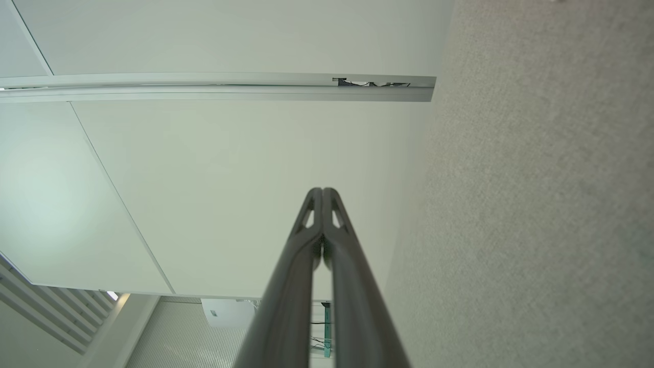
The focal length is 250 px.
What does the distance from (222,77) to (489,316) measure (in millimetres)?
706

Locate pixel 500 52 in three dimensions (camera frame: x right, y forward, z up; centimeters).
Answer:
(14.2, 20.0, 10.4)

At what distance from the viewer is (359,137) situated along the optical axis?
73.1 centimetres

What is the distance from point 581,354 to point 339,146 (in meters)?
0.660

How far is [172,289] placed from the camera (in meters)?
1.224

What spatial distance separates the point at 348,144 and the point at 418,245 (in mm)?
426

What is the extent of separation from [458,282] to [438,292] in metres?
0.056

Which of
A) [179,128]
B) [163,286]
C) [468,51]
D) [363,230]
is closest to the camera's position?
[468,51]

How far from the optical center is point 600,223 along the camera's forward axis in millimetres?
122

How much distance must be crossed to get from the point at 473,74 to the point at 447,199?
13.3cm

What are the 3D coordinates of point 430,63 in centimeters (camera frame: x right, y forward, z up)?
(25.5, 61.0, 28.7)

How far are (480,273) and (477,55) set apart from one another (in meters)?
0.202

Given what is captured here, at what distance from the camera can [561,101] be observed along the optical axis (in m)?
0.144

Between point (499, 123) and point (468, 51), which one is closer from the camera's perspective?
point (499, 123)

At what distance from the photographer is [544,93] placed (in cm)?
15.6

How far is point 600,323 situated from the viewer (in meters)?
0.120

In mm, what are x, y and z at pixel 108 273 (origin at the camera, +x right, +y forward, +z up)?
(-1033, 1152, -439)

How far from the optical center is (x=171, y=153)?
0.778 metres

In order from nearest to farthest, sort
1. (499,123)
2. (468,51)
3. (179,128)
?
(499,123)
(468,51)
(179,128)

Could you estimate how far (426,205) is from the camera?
35.6cm

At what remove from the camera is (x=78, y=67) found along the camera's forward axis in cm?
62.9

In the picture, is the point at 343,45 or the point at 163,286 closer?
the point at 343,45

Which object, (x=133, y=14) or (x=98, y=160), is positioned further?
(x=98, y=160)
